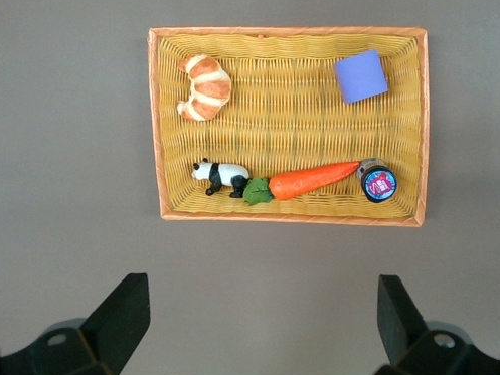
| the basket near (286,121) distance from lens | 0.62 metres |
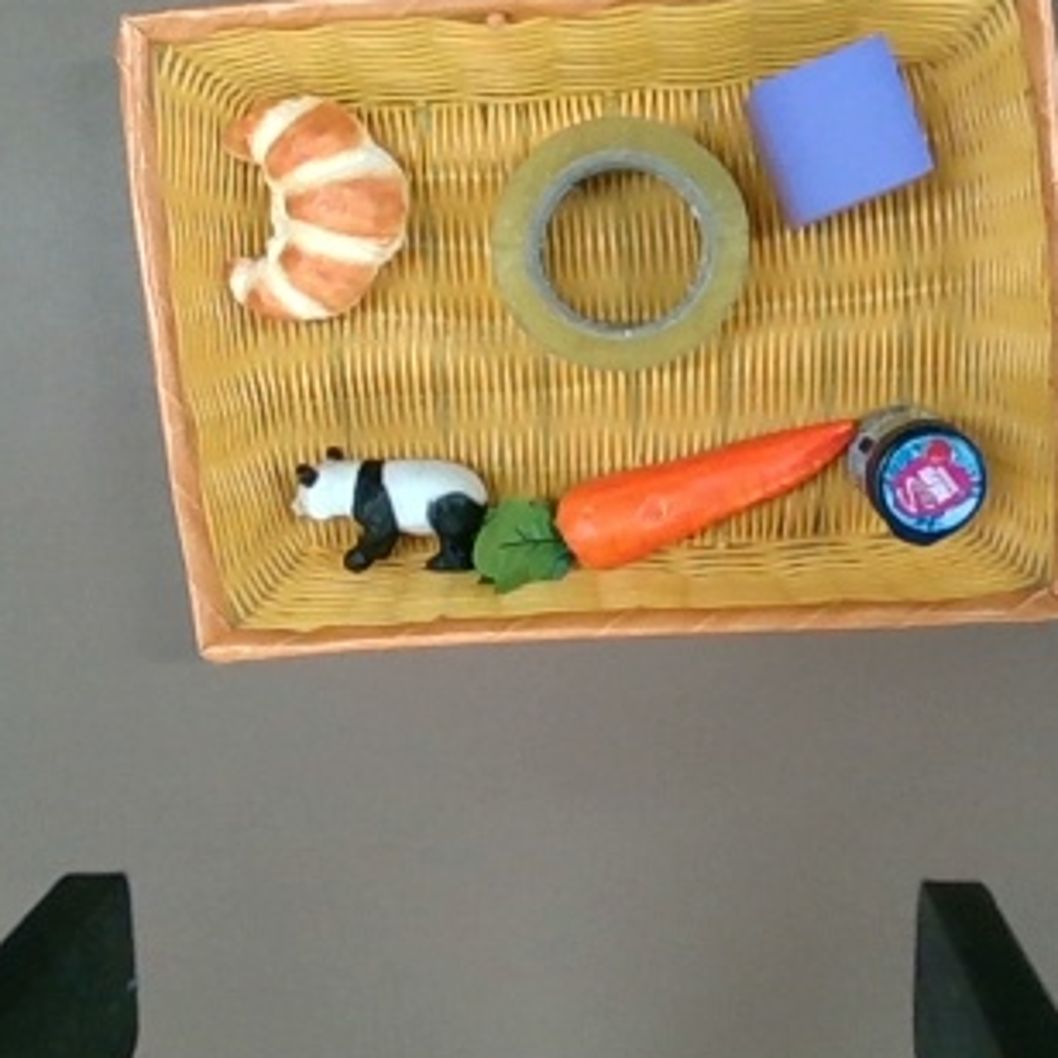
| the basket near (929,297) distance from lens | 0.62 metres |
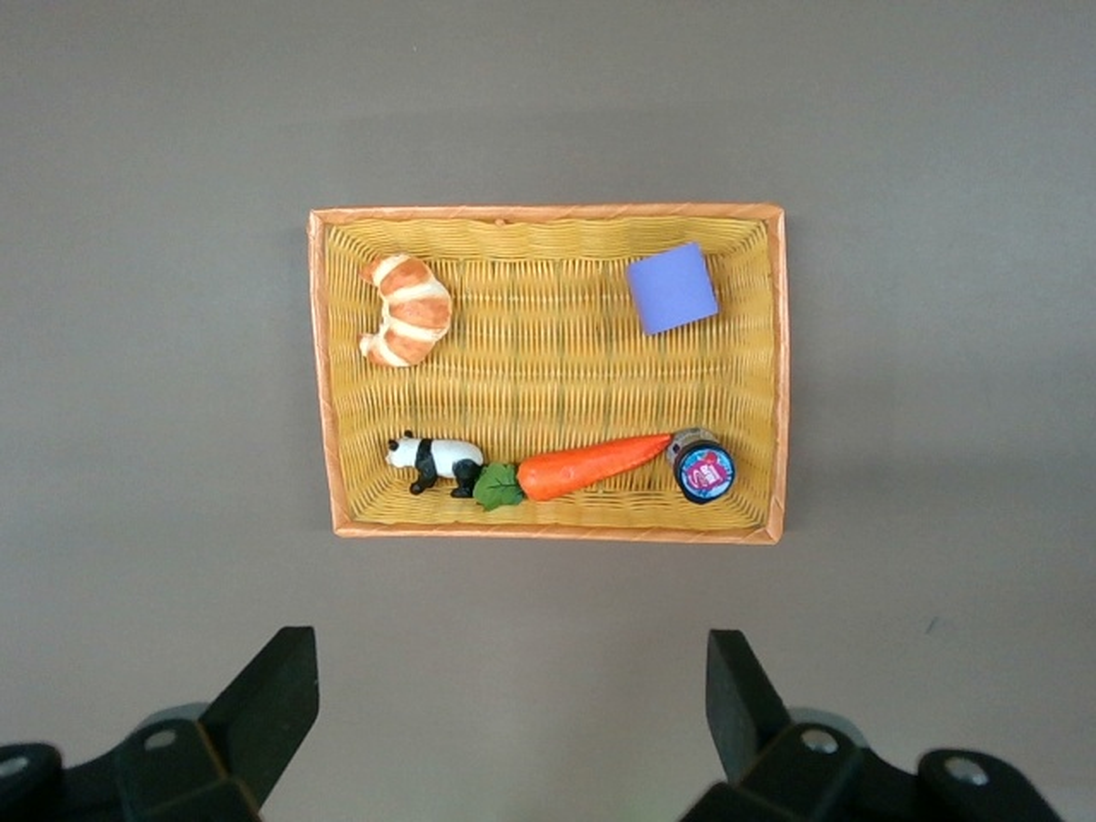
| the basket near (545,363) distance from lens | 0.62 metres |
